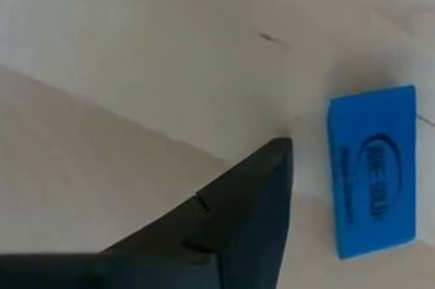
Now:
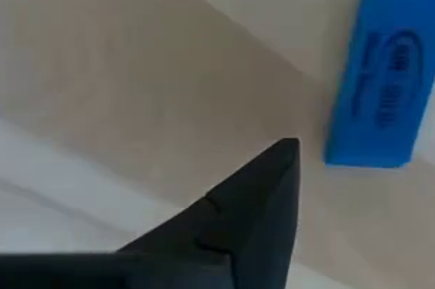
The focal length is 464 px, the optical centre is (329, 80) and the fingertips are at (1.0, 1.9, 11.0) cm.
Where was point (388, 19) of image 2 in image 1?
[355, 131]
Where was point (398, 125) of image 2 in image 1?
[394, 212]
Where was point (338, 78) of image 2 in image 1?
[330, 190]
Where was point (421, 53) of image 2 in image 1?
[395, 148]
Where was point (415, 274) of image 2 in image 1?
out of view
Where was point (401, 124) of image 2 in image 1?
[397, 210]
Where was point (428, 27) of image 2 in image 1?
[394, 125]
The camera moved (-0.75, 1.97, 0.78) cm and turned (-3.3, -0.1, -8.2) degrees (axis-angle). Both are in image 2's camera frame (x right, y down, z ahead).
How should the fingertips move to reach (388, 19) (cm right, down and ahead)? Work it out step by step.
Match in image 1: (355, 131)
Lens distortion: small
Corrected for the turn = (355, 131) rotated by (3.3, 0.1, 8.2) degrees = (350, 107)
Shift in y = 107 - 19 = 88 px
Pixels from centre = 107 - 80 = 27 px
Depth = (focal length * move down - pixels from centre * move ahead) / shift = (464 * 1.97 - 27 * 0.78) / 88 = (914.08 - 21.06) / 88 = 893.02 / 88 = 10.1 cm
Right of the camera = (x - centre x) * depth / focal length = (388 - 329) * 10.1 / 464 = 1.3 cm
Down from the camera = (y - centre y) * depth / focal length = (19 - 80) * 10.1 / 464 = -1.3 cm
Offset = (right, down, depth) - fingertips = (1.3, -1.3, 10.1) - (1.0, 1.9, 11.0) = (0.3, -3.2, -0.9) cm
Between the fingers? no
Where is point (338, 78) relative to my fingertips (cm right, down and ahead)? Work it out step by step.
Match in image 1: (330, 190)
Lens distortion: small
Corrected for the turn = (330, 190) rotated by (3.3, 0.1, 8.2) degrees = (317, 161)
Shift in y = 161 - 78 = 83 px
Pixels from centre = 161 - 80 = 81 px
Depth = (focal length * move down - pixels from centre * move ahead) / shift = (464 * 1.97 - 81 * 0.78) / 83 = (914.08 - 63.18) / 83 = 850.9 / 83 = 10.3 cm
Right of the camera = (x - centre x) * depth / focal length = (338 - 329) * 10.3 / 464 = 0.2 cm
Down from the camera = (y - centre y) * depth / focal length = (78 - 80) * 10.3 / 464 = 0.0 cm
Offset = (right, down, depth) - fingertips = (0.2, 0.0, 10.3) - (1.0, 1.9, 11.0) = (-0.8, -1.9, -0.7) cm
Between the fingers? no
